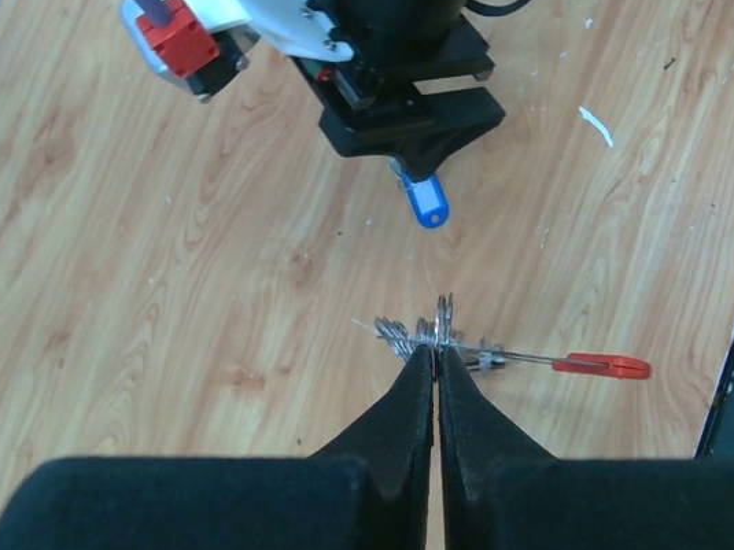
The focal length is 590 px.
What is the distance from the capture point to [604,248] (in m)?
0.339

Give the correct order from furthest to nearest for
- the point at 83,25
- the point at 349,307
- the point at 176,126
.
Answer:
the point at 83,25 → the point at 176,126 → the point at 349,307

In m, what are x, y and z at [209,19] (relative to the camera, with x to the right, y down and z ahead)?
(-0.058, -0.094, 0.226)

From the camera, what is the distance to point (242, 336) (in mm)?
433

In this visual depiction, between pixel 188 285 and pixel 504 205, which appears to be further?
pixel 188 285

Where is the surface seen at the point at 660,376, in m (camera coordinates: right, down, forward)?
(0.164, 0.057, 0.314)

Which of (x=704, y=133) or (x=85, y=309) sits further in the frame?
(x=85, y=309)

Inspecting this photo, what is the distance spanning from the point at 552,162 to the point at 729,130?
104 mm

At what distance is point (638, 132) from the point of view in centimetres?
34.3

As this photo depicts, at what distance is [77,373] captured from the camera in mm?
489

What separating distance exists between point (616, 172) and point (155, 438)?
368mm

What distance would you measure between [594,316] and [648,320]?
0.030m

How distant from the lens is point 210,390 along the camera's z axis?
1.431 feet

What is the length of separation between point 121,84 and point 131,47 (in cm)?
3.4

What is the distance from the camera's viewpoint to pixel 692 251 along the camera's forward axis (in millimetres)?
319

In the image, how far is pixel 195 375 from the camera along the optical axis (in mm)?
444

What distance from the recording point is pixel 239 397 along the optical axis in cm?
42.5

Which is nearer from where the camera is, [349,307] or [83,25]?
[349,307]

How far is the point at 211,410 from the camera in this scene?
0.432m

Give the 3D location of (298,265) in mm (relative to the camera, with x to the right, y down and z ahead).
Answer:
(-47, -7, 425)

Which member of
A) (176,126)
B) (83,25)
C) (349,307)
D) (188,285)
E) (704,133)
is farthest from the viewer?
(83,25)

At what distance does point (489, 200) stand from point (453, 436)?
30.7cm

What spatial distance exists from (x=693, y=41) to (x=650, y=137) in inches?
2.59
